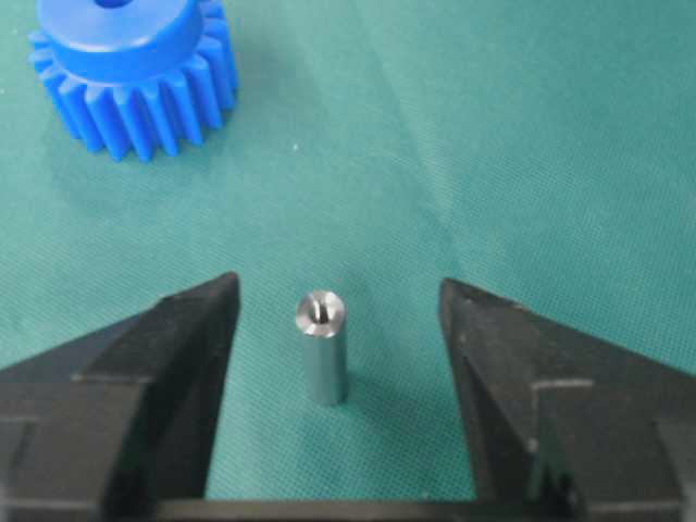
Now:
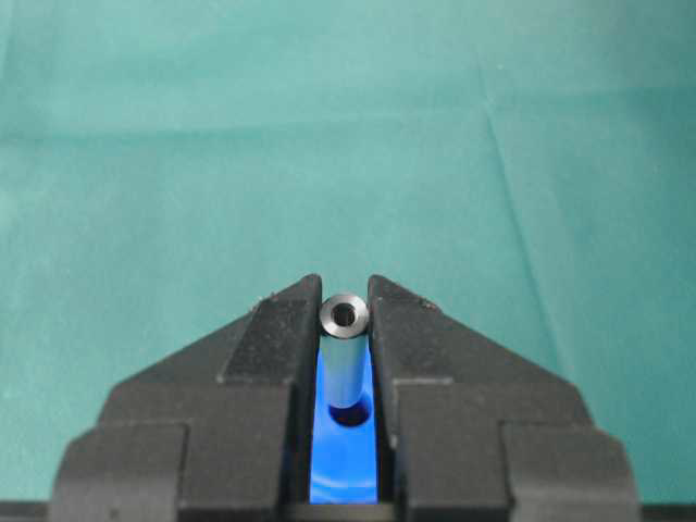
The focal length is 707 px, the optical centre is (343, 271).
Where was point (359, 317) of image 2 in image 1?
moved
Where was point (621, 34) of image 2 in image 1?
out of view
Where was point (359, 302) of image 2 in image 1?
moved
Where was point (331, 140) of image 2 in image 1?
out of view
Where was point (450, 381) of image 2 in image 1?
on the gripper
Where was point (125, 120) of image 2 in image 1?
out of view
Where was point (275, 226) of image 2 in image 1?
out of view
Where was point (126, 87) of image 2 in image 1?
out of view
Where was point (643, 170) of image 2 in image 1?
out of view
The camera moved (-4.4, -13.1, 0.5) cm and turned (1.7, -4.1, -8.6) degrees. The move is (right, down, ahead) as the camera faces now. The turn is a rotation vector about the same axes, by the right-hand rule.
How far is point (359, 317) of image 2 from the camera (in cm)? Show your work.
Match in image 1: it moved, so can't triangulate
Depth ≈ 14.2 cm
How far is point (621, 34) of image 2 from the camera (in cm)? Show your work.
Match in image 1: out of view, so can't triangulate
Depth ≈ 36.6 cm
